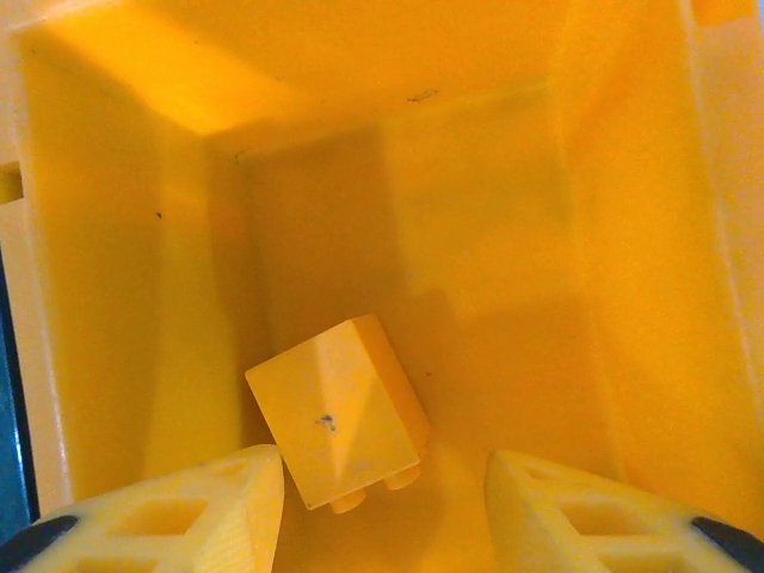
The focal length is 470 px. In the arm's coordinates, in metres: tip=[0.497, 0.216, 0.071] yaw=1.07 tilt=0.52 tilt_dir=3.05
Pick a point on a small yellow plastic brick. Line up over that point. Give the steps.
Small yellow plastic brick: pixel (336, 412)
Going straight down, the gripper lands at: (402, 445)
Gap right in the picture ~ -0.016 m
Gap up in the picture ~ 0.007 m
Picture right, in the arm's axes = (cos(yaw), sin(yaw)) = (cos(1.07), sin(1.07)) = (0.480, 0.877)
Picture up, in the arm's axes = (-sin(yaw), cos(yaw)) = (-0.877, 0.480)
Move = gap right * picture right + gap up * picture up = -0.016 * (0.480, 0.877) + 0.007 * (-0.877, 0.480) = (-0.014, -0.011) m
Goal = tip + move = (0.497, 0.216) + (-0.014, -0.011) = (0.483, 0.205) m
Length of the move = sqrt((-0.014)**2 + (-0.011)**2) = 0.018 m
Lined up before the move (within 0.02 m)? 0.018 < 0.02, so yes
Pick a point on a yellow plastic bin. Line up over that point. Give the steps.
Yellow plastic bin: pixel (143, 239)
Going straight down, the gripper lands at: (402, 445)
Gap right in the picture ~ -0.053 m
Gap up in the picture ~ 0.047 m
Picture right, in the arm's axes = (cos(yaw), sin(yaw)) = (cos(1.07), sin(1.07)) = (0.480, 0.877)
Picture up, in the arm's axes = (-sin(yaw), cos(yaw)) = (-0.877, 0.480)
Move = gap right * picture right + gap up * picture up = -0.053 * (0.480, 0.877) + 0.047 * (-0.877, 0.480) = (-0.067, -0.024) m
Goal = tip + move = (0.497, 0.216) + (-0.067, -0.024) = (0.430, 0.192) m
Length of the move = sqrt((-0.067)**2 + (-0.024)**2) = 0.071 m
Lined up before the move (within 0.02 m)? 0.071 >= 0.02, so no
